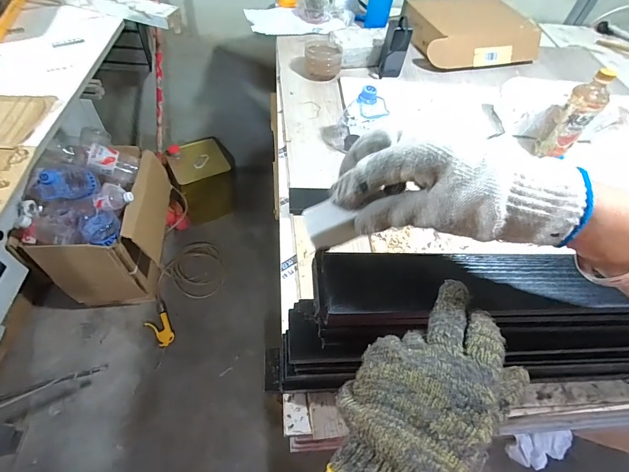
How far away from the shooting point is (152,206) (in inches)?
50.08

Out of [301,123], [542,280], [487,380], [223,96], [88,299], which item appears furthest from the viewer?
[223,96]

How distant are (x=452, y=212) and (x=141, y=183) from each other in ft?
4.046

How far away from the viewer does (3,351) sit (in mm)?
1265

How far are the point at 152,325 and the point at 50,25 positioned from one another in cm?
107.6

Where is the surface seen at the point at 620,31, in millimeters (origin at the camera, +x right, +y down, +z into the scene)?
(1223, -816, 1336)

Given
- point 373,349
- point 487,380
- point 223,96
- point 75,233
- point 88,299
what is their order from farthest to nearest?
point 223,96 > point 88,299 > point 75,233 > point 373,349 > point 487,380

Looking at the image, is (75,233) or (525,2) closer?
(75,233)

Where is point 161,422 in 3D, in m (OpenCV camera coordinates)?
(-0.553, 0.672, 1.204)

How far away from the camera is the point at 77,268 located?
3.579 feet

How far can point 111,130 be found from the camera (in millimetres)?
1652

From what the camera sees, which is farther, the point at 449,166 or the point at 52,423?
the point at 52,423

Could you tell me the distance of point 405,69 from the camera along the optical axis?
1001 millimetres

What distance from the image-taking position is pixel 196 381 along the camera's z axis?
50.31 inches

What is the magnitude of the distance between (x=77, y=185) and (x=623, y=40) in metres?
2.144

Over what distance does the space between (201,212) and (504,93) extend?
54.86 inches

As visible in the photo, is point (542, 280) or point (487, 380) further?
point (542, 280)

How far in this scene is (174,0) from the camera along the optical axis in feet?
4.146

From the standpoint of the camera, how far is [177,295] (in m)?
1.467

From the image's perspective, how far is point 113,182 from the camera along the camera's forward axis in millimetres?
1216

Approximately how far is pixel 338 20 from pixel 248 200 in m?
0.947

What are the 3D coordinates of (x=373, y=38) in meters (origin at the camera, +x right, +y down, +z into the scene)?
(0.170, -0.573, 0.970)

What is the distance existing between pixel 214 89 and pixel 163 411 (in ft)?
4.417
